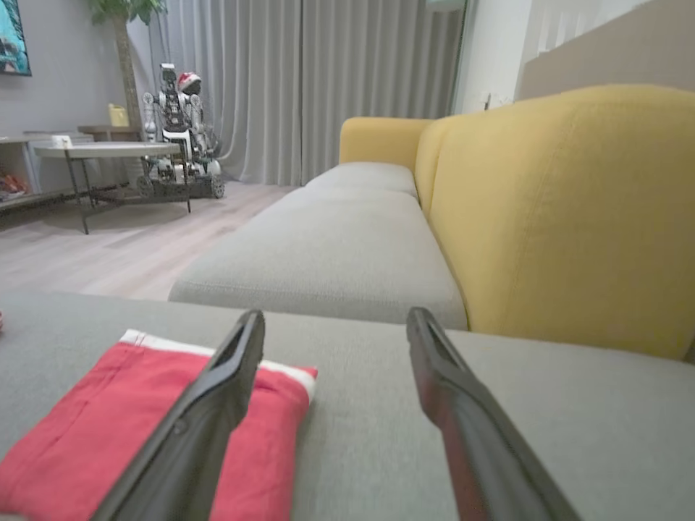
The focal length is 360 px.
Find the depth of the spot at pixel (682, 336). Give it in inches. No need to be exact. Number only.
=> 19
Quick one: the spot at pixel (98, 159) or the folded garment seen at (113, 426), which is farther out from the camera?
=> spot at pixel (98, 159)
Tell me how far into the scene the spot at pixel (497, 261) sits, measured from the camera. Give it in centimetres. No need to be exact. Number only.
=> 55
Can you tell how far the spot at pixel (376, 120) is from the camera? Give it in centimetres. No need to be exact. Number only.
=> 264
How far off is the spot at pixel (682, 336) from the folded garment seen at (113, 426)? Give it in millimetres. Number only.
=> 656
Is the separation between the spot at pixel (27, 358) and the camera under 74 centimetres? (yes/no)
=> Yes
